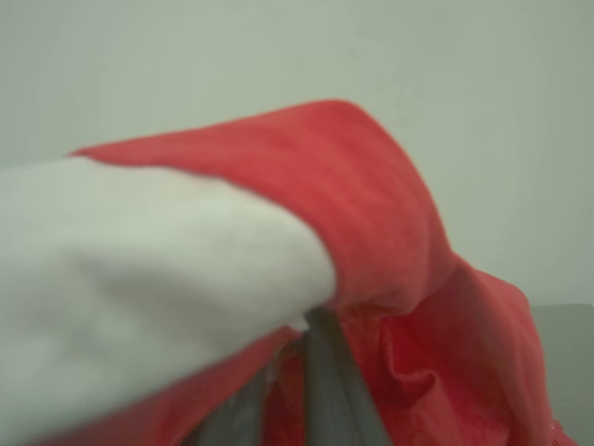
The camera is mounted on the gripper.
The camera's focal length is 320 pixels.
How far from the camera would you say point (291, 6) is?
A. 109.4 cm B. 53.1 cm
B. 53.1 cm
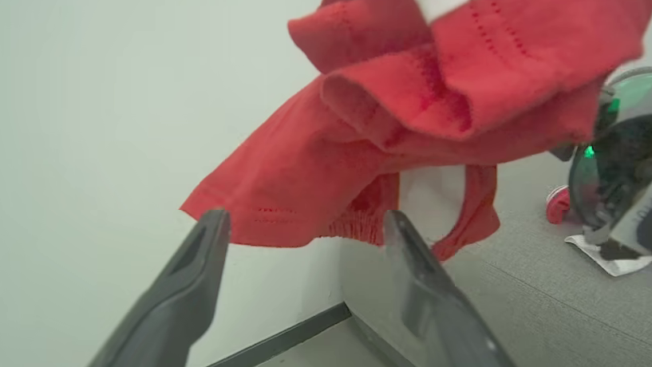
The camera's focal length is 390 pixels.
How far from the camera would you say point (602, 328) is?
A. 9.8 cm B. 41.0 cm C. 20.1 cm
B. 41.0 cm
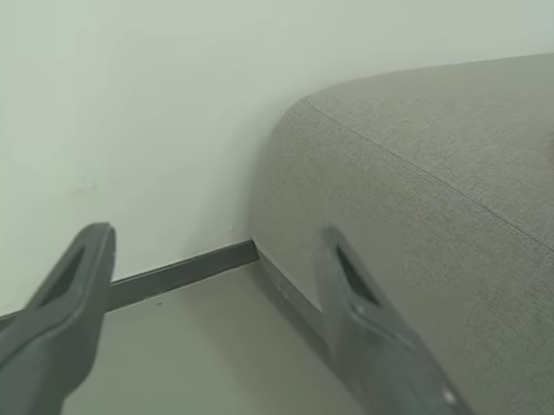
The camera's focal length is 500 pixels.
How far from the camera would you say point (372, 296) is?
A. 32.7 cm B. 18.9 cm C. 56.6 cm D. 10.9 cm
D. 10.9 cm
